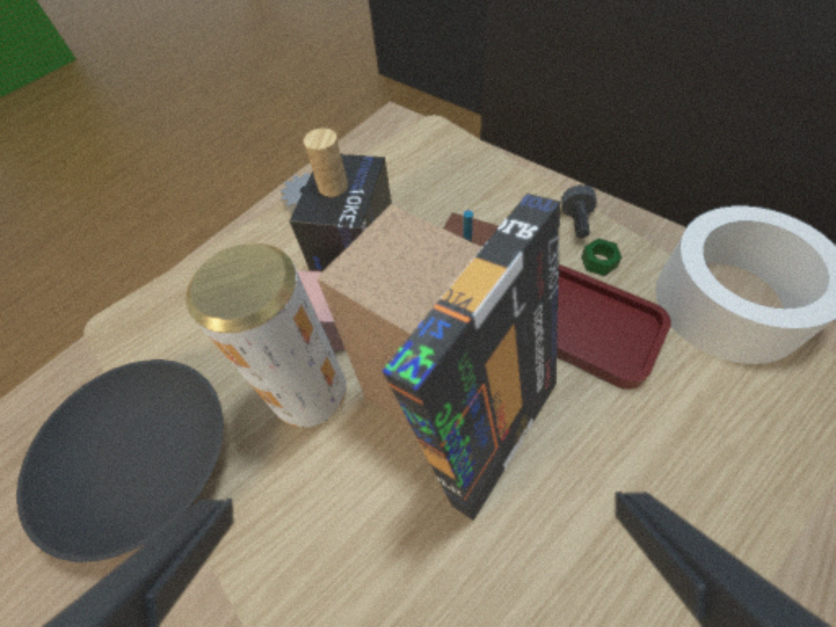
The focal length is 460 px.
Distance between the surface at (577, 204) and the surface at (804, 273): 16.4 centimeters
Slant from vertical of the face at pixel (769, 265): 0°
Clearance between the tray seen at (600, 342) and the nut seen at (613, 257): 1.4 centimeters
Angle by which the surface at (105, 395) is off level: 45°
